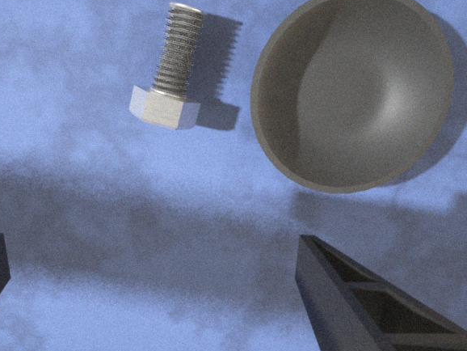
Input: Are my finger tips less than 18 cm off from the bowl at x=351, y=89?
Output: yes
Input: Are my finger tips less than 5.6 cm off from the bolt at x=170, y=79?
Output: no
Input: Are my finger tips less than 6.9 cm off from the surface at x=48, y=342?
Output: no
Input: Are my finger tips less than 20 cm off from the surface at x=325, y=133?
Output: yes
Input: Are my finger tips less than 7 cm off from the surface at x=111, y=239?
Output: no
